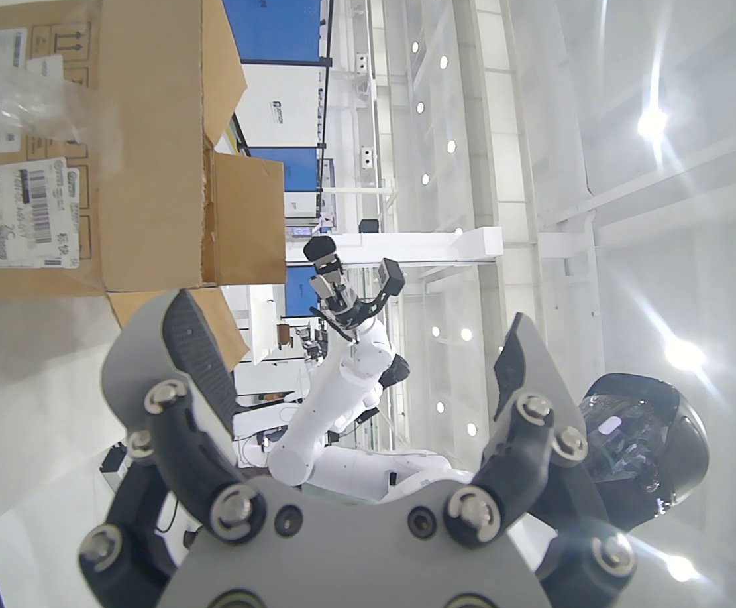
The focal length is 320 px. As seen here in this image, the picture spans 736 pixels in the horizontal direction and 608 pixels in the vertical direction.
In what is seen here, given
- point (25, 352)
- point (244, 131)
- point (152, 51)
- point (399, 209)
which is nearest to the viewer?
point (152, 51)

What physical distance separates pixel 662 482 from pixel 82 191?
70.7 cm

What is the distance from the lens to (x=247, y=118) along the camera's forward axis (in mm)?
3331

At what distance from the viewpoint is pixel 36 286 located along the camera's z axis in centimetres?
21.5

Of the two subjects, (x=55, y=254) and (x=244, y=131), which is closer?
(x=55, y=254)

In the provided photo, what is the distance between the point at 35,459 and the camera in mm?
325

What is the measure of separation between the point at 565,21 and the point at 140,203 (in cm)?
624.3

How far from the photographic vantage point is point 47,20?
0.638 feet

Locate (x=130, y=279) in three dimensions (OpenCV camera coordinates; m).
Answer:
(-0.170, -0.017, 0.214)

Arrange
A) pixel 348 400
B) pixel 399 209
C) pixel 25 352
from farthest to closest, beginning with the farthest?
pixel 399 209
pixel 348 400
pixel 25 352

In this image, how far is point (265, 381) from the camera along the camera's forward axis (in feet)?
11.153

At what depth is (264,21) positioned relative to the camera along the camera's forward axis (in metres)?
2.228

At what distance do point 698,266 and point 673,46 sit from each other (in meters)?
2.437

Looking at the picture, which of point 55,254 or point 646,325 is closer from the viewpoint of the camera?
point 55,254

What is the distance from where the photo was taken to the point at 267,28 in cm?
228.7

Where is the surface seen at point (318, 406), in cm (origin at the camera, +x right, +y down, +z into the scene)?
(-10.2, 21.6, 66.2)

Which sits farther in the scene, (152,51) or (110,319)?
(110,319)

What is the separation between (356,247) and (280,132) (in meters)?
2.590

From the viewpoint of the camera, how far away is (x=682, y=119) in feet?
10.595

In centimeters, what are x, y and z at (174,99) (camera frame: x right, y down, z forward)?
(-11.9, -12.6, 18.2)

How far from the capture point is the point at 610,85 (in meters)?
3.834

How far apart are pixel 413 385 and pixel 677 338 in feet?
14.229

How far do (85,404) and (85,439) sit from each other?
4.9cm
